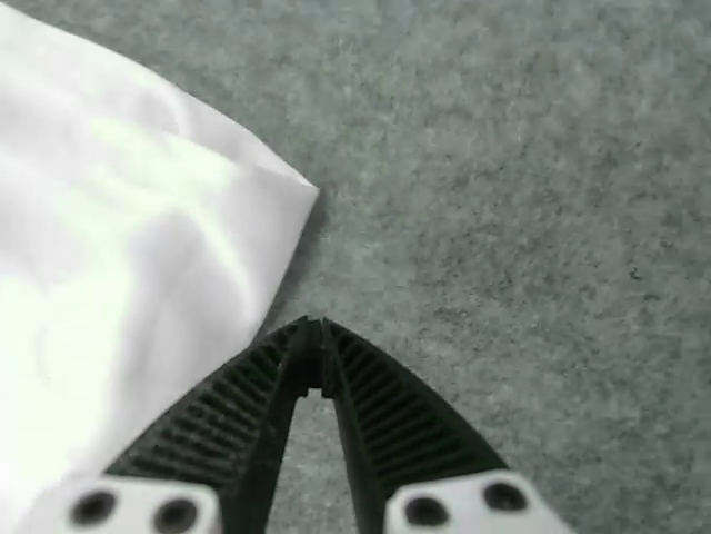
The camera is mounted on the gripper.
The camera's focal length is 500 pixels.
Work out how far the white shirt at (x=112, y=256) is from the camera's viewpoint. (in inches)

6.3 inches

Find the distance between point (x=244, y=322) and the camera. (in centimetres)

16.2 centimetres

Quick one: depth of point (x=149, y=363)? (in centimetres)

16.5 centimetres

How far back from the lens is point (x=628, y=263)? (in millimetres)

155 millimetres

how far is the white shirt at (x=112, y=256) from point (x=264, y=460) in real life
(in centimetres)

9.7 centimetres

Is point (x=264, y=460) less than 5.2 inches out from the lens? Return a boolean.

True

